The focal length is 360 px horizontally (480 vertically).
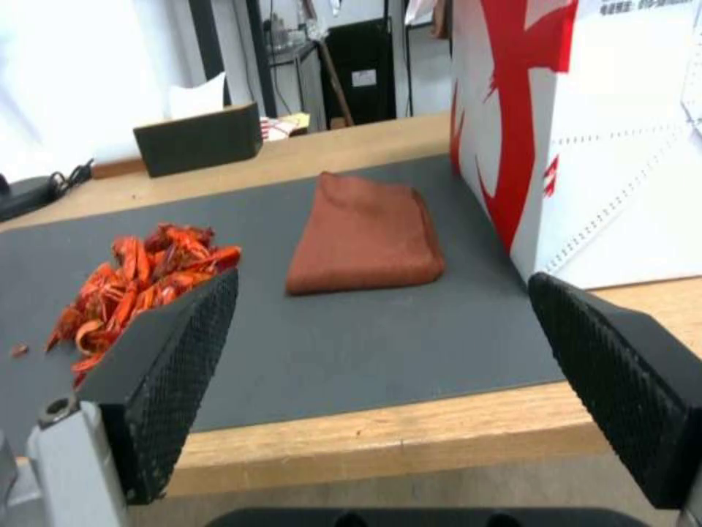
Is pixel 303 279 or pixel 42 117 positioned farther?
pixel 42 117

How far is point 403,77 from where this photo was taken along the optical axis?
2.736 m

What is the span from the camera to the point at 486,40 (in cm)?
34.4

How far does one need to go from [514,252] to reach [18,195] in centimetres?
87.5

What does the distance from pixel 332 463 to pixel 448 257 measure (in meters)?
0.199

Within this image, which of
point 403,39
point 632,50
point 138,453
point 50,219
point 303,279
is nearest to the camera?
point 138,453

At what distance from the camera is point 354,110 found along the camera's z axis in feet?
9.067

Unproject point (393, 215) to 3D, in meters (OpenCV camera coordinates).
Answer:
(0.048, -0.043, 0.408)

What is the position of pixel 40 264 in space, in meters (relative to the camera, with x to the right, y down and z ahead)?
(-0.430, -0.001, 0.492)

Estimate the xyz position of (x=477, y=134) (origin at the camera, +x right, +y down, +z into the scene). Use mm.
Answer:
(136, -106, 384)

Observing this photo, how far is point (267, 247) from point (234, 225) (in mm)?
95

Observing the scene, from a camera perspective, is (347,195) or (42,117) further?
(42,117)

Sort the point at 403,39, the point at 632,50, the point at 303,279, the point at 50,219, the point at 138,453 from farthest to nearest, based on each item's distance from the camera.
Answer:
the point at 403,39, the point at 50,219, the point at 303,279, the point at 632,50, the point at 138,453

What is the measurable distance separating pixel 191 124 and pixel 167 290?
46.6 centimetres

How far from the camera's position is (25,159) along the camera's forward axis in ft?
2.796

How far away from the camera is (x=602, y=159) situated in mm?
252

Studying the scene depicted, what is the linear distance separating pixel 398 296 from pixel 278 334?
10.9 cm

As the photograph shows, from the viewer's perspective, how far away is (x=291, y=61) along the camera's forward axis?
173.6 cm

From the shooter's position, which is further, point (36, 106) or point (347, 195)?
point (36, 106)

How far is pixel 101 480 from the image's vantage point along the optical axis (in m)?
0.061

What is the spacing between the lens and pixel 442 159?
22.31 inches

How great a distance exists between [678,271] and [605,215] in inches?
3.03

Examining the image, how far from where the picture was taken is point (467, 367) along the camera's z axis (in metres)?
0.253
